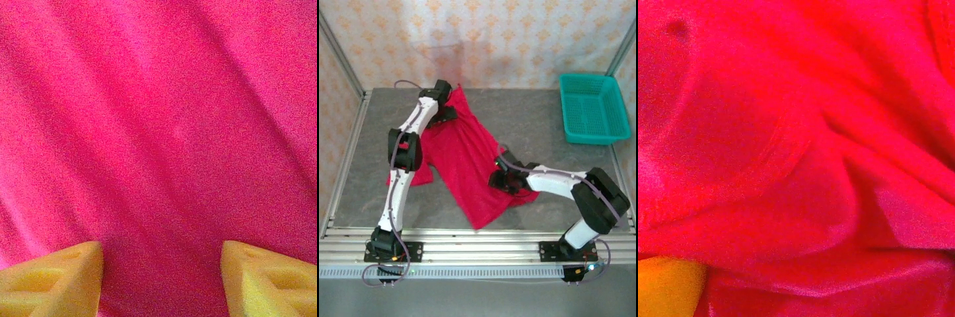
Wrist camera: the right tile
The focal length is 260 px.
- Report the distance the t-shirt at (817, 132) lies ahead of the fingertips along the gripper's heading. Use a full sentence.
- To be level with the t-shirt at (817, 132), the gripper must still advance 0.012 metres.
